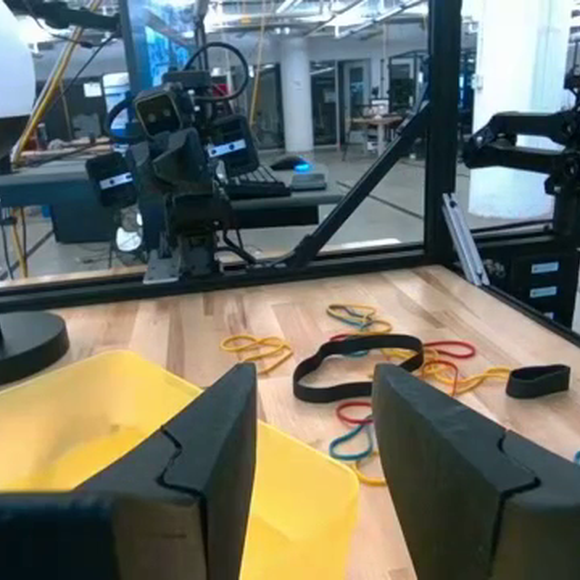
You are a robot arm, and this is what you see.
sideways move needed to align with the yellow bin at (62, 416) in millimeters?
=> Something like 158mm left.
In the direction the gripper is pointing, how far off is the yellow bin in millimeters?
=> 221mm more.
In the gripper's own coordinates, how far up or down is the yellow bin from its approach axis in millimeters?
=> Target offset 152mm down.
